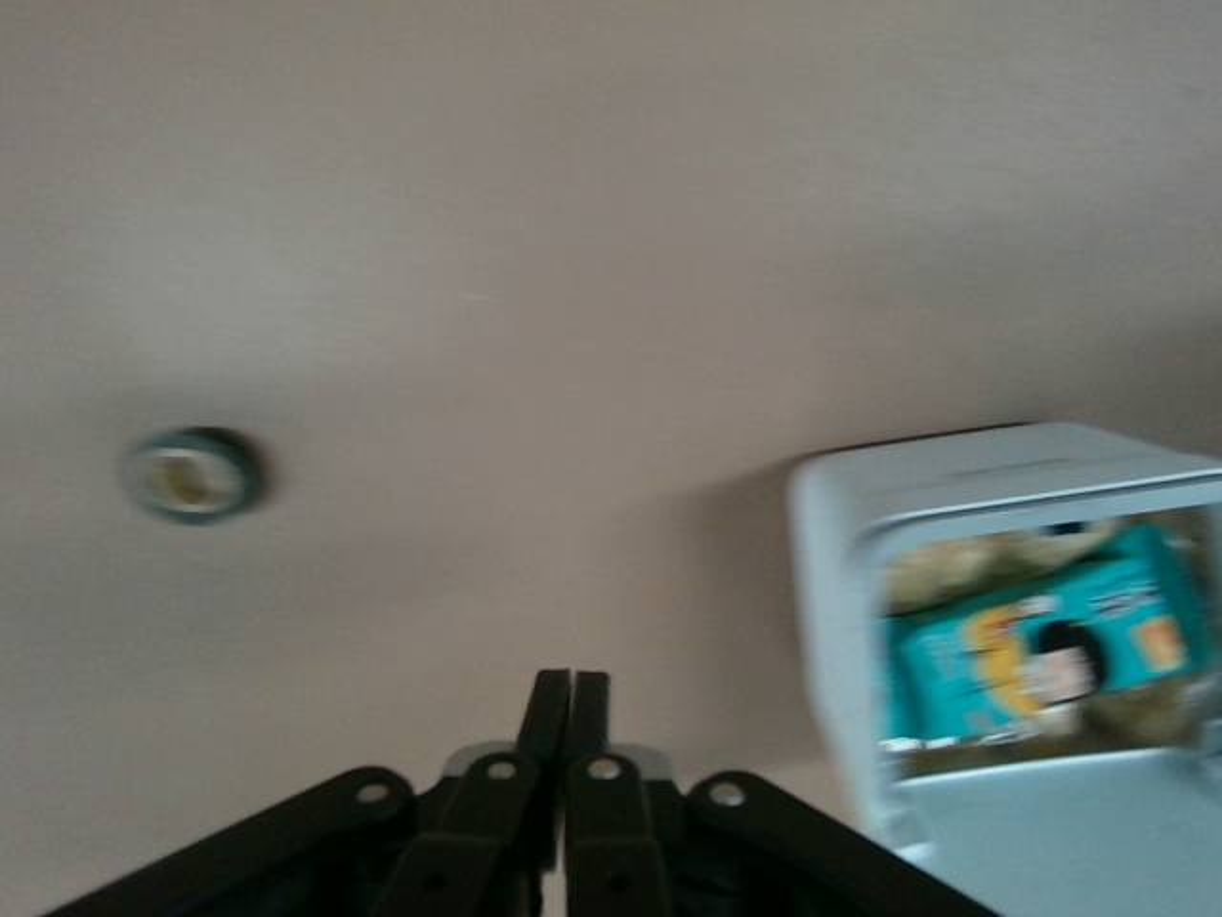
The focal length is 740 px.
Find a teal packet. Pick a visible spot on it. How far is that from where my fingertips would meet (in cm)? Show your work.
Where the fingertips would meet: at (570, 746), depth ~ 16.4 cm
Teal packet: at (1114, 621), depth ~ 29.2 cm
Forward = object depth - fingertip depth = 29.2 - 16.4 = 12.8 cm
Right of the fingertips ~ 20.8 cm
Down from the fingertips ~ -0.1 cm
Straight-line distance = sqrt(forward**2 + right**2 + down**2) = sqrt(12.8**2 + 20.8**2 + (-0.1)**2) = 24.4 cm
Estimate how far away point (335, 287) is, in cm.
34.5
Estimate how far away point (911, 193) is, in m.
0.330
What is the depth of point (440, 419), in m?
0.361
